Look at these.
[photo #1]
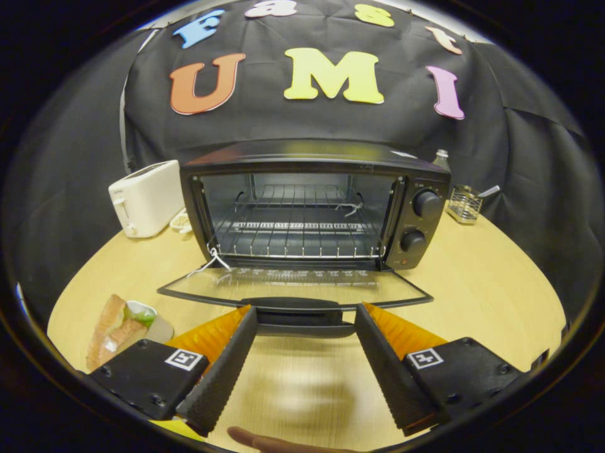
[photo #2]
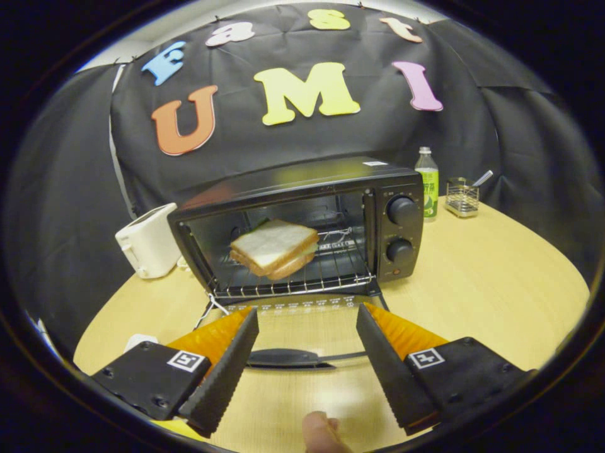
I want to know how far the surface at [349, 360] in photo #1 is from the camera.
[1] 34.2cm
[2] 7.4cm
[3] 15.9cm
3

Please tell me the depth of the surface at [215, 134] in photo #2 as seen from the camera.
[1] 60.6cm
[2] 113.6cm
1

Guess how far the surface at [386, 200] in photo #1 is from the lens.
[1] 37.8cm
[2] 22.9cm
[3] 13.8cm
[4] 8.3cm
2

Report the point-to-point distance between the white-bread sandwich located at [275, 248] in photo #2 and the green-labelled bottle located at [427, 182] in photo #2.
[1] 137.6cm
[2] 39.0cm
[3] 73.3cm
2

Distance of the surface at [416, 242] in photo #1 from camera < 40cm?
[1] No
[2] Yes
2

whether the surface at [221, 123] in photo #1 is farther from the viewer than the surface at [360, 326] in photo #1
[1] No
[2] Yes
2

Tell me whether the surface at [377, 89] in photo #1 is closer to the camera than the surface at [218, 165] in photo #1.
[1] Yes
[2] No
2

